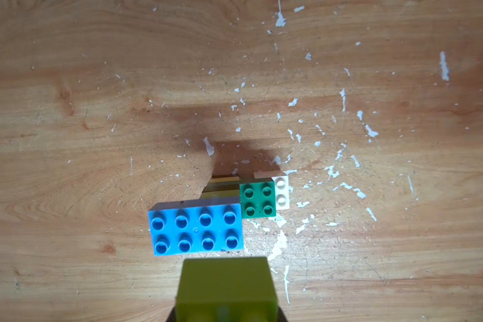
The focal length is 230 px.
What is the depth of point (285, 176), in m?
0.26
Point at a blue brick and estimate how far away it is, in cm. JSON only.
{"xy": [198, 225], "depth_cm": 15.6}
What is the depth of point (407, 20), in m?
0.23
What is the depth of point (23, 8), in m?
0.24
